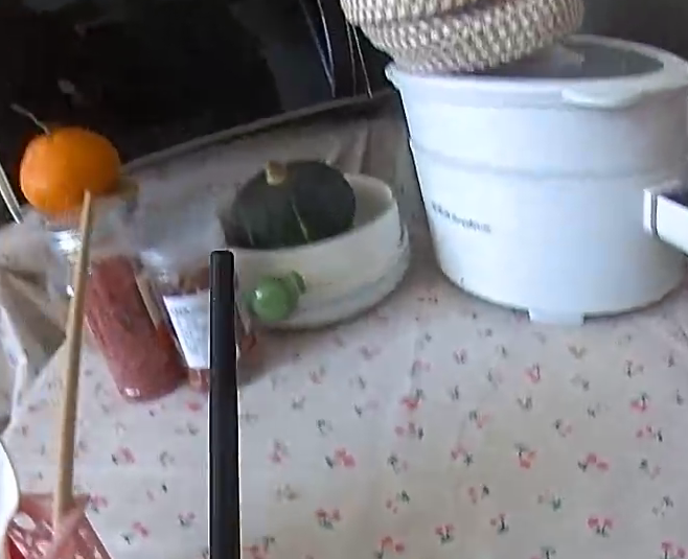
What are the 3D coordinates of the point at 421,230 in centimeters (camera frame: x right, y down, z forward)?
(7.5, -5.0, 62.6)

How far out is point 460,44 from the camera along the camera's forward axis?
39.4cm

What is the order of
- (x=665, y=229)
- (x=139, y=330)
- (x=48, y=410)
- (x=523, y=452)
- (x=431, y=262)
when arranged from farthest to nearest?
(x=431, y=262)
(x=48, y=410)
(x=139, y=330)
(x=665, y=229)
(x=523, y=452)

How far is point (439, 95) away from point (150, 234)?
217 millimetres

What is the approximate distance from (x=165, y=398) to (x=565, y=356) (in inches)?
11.39

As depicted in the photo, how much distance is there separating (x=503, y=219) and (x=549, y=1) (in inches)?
6.15

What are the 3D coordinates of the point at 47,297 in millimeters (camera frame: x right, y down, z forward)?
(-313, 7, 643)

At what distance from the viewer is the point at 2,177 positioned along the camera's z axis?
572mm

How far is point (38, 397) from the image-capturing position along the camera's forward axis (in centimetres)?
49.5

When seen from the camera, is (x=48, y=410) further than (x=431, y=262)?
No

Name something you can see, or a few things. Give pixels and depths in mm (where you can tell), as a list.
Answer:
- white electric pot (550, 190): 409 mm
- wooden chopstick (74, 357)

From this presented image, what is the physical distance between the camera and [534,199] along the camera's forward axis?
1.364ft

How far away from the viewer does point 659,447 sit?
1.125ft

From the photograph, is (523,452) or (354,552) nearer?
(354,552)

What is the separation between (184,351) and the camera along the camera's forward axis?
0.440 m

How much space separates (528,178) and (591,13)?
355mm

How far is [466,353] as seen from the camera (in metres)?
0.450

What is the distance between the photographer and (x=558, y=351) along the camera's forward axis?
1.432 ft
